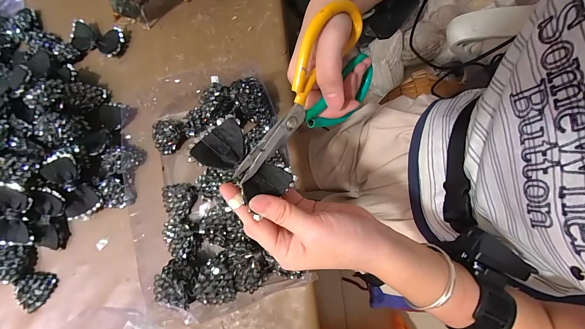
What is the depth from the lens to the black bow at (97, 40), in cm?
45.9
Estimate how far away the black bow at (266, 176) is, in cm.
24.1
